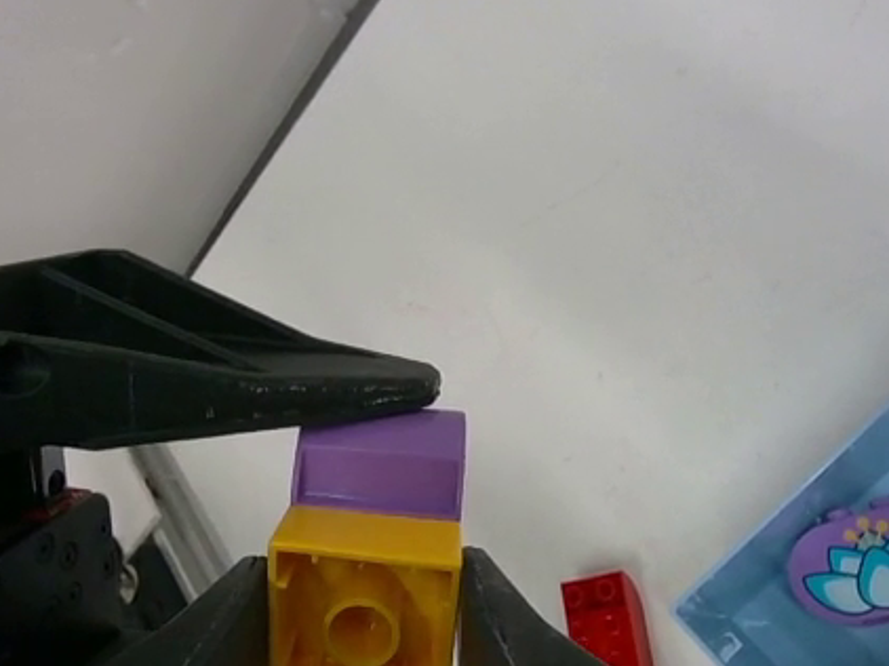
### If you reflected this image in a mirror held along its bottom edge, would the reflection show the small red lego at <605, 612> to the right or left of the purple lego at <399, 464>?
right

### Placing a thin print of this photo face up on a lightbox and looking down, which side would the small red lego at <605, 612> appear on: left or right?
right

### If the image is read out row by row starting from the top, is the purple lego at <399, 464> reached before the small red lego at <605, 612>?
yes

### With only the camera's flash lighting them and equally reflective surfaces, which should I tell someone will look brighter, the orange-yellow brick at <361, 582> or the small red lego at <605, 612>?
the orange-yellow brick

